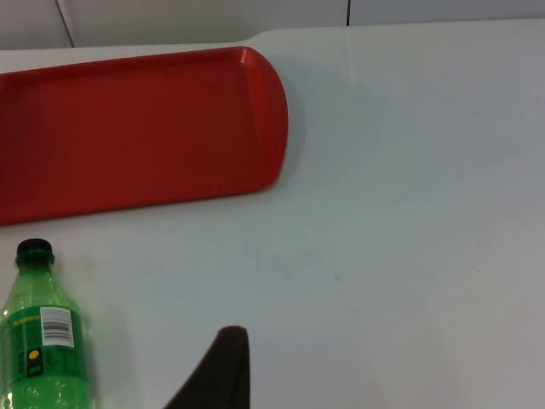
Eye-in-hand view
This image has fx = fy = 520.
i need the depth for the surface at [226, 259]
(Unit: centimeters) Answer in a sentence. Seen from the camera, the surface at [226, 259] lies at a depth of 47.8 centimeters.
From the camera, how far is the surface at [103, 29] (centimeters)? Answer in a sentence. Relative to the camera, the surface at [103, 29] sits at a depth of 73.6 centimeters.
Farther one, the surface at [263, 301] or the surface at [191, 88]? Answer in a sentence. Of the surface at [263, 301] and the surface at [191, 88], the one with the larger depth is the surface at [191, 88].
depth from camera for the surface at [278, 236]
(Unit: centimeters) Answer in a sentence. The distance between the lens and the surface at [278, 236] is 49.3 centimeters.
Work out how far the surface at [120, 331] is from the camera's viewpoint. (Unit: centimeters) Answer in a sentence. Looking through the camera, the surface at [120, 331] is about 43.6 centimeters away.
Is it more than 100 centimeters from the camera to the surface at [510, 285]? nope
In three-dimensional space, how far apart are the surface at [510, 285] and the surface at [278, 236] (centimeters)? Answer in a sentence. As the crow flies, the surface at [510, 285] to the surface at [278, 236] is 20.6 centimeters.
